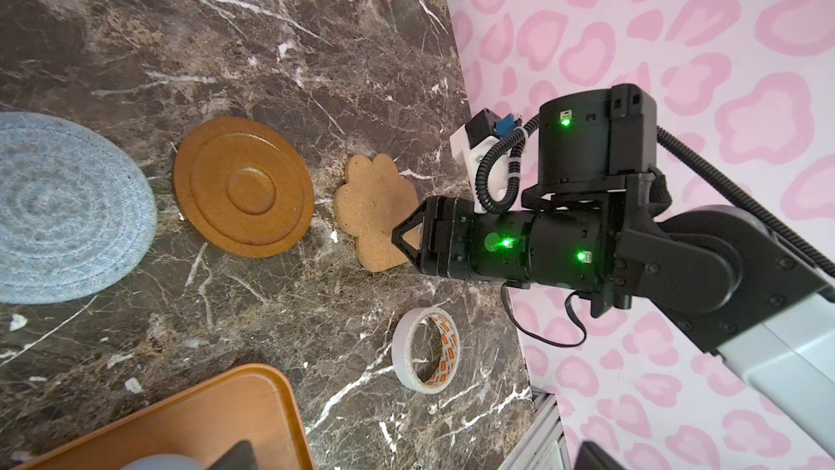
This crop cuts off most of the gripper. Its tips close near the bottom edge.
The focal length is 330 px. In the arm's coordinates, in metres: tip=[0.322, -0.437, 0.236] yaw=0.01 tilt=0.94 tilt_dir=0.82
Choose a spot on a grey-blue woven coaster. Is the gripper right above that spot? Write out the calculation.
Grey-blue woven coaster: pixel (38, 206)
Spot straight below the gripper: (213, 382)
Offset right in the picture ~ -0.099 m
Offset up in the picture ~ 0.105 m
Picture right, in the arm's axes = (cos(yaw), sin(yaw)) = (cos(0.01), sin(0.01)) = (1.000, 0.010)
Picture up, in the arm's axes = (-sin(yaw), cos(yaw)) = (-0.010, 1.000)
Move = offset right * picture right + offset up * picture up = -0.099 * (1.000, 0.010) + 0.105 * (-0.010, 1.000) = (-0.100, 0.104) m
Target = tip + move = (0.322, -0.437) + (-0.100, 0.104) = (0.222, -0.333) m
Length of the move = sqrt((-0.100)**2 + 0.104**2) = 0.144 m
Lined up (within 0.02 m)? 0.144 >= 0.02, so no
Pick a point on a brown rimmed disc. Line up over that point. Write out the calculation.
Brown rimmed disc: pixel (243, 188)
Spot straight below the gripper: (213, 382)
Offset right in the picture ~ 0.012 m
Offset up in the picture ~ 0.144 m
Picture right, in the arm's axes = (cos(yaw), sin(yaw)) = (cos(0.01), sin(0.01)) = (1.000, 0.010)
Picture up, in the arm's axes = (-sin(yaw), cos(yaw)) = (-0.010, 1.000)
Move = offset right * picture right + offset up * picture up = 0.012 * (1.000, 0.010) + 0.144 * (-0.010, 1.000) = (0.011, 0.144) m
Target = tip + move = (0.322, -0.437) + (0.011, 0.144) = (0.333, -0.293) m
Length of the move = sqrt(0.011**2 + 0.144**2) = 0.144 m
Lined up already (within 0.02 m)? 0.144 >= 0.02, so no
